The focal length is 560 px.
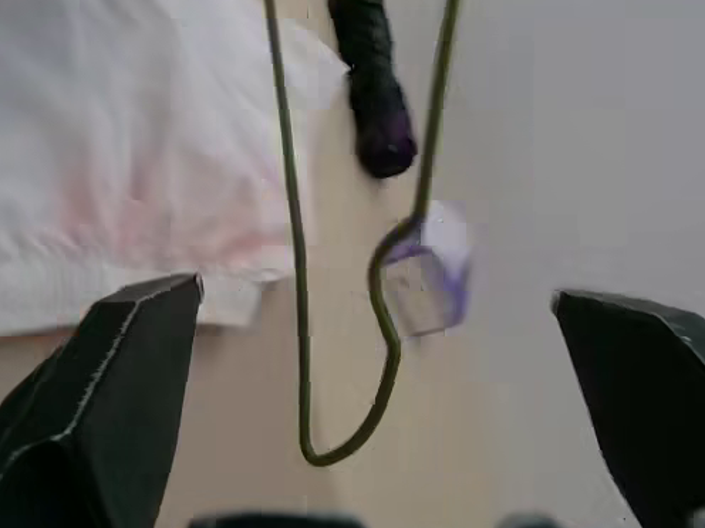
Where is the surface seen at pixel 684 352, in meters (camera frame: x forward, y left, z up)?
(0.069, -0.041, -0.011)

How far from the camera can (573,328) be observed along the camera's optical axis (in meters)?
0.098

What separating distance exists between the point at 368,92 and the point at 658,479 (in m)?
0.521

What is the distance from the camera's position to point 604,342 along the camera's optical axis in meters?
0.087

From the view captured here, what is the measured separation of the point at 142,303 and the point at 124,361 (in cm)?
1.1

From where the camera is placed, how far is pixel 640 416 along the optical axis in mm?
77

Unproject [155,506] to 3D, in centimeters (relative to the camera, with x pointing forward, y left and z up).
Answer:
(7.6, 2.7, -3.3)

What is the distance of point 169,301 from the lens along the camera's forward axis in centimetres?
8.6

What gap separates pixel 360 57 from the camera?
570mm

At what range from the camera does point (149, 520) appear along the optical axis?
7.3cm

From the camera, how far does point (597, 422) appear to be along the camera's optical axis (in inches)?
3.52

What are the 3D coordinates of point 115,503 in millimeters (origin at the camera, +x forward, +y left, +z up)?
(63, 27, -28)

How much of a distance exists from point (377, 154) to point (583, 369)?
46.8 centimetres

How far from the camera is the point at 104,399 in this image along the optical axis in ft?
0.203

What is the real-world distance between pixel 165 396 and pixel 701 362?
71 millimetres

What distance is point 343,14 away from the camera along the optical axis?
58.8 cm
